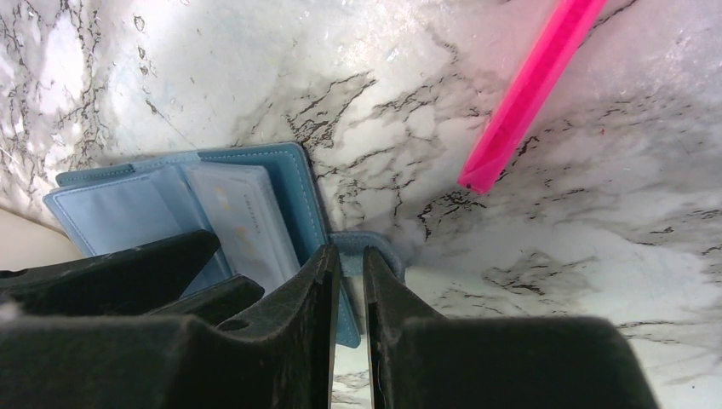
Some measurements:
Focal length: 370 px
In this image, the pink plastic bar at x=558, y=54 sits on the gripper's right.
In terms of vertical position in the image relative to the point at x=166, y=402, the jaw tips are further up.
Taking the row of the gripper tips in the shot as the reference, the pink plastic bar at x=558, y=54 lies above it.
